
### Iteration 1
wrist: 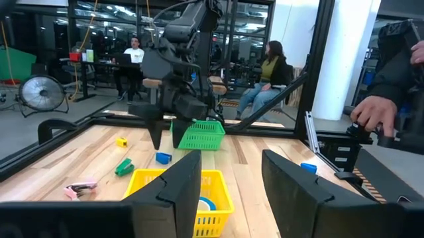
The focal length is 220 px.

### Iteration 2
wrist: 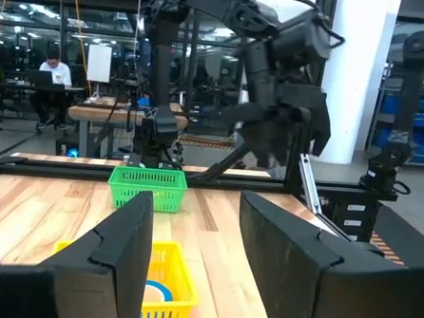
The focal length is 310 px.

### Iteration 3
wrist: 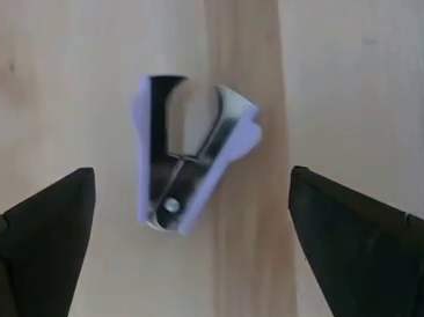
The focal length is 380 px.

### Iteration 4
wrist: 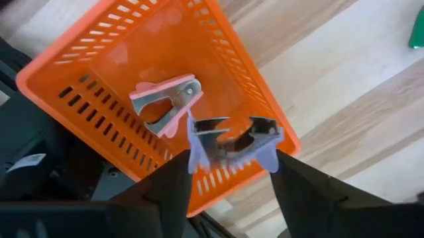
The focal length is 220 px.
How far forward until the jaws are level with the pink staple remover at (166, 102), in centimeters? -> 8.1 cm.
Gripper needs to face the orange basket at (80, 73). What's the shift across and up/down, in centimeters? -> 10.6 cm left and 3.5 cm up.
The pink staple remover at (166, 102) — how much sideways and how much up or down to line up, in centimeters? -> 5.0 cm left and 0.8 cm up.
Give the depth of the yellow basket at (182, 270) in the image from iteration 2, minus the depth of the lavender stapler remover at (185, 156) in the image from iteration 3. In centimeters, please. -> 21.8 cm.
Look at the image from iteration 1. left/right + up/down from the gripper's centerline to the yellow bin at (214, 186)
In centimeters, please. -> 1.0 cm left and 19.1 cm down.
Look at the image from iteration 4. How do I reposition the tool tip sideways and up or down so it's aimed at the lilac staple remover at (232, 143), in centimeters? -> 0.2 cm left and 1.6 cm up.
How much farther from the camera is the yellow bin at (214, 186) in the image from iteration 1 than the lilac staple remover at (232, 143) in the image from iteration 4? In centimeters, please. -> 30.3 cm.
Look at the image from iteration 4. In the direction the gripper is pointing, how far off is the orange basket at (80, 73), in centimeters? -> 5.8 cm.
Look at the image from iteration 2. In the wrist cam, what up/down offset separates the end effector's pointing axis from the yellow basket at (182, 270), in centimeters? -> 19.8 cm down.
